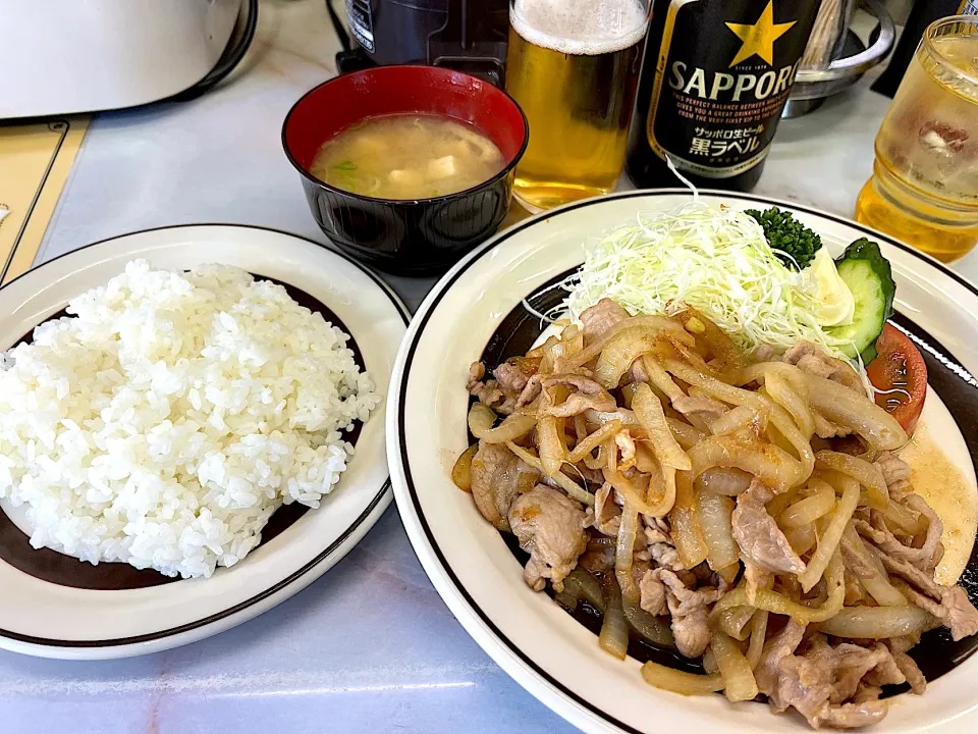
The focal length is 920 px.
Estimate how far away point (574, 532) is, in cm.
30.0
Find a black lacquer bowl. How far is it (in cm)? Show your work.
Pixel: (419, 217)
Opposite edges: (284, 123), (508, 201)
Apparent size = √((508 − 284)² + (201 − 123)²) = 237 px
Actual size ≈ 10.1 cm
Depth = focal length × actual size / apparent size = 920 × 10.1 / 237 = 39.2 cm
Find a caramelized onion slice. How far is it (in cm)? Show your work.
Pixel: (879, 622)
Opposite edges: (818, 626), (939, 620)
Apparent size = √((939 − 818)² + (626 − 620)²) = 121 px
Actual size ≈ 3.8 cm
Depth = focal length × actual size / apparent size = 920 × 3.8 / 121 = 28.9 cm
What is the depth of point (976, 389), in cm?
36.2
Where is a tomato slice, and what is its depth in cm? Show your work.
Pixel: (899, 376)
Opposite edges: (888, 323), (909, 432)
Apparent size = √((909 − 888)² + (432 − 323)²) = 111 px
Actual size ≈ 4.4 cm
Depth = focal length × actual size / apparent size = 920 × 4.4 / 111 = 36.5 cm
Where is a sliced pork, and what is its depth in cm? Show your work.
Pixel: (548, 534)
Opposite edges: (542, 484), (554, 587)
Apparent size = √((554 − 542)² + (587 − 484)²) = 104 px
Actual size ≈ 3.4 cm
Depth = focal length × actual size / apparent size = 920 × 3.4 / 104 = 30.1 cm
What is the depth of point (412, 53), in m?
0.455
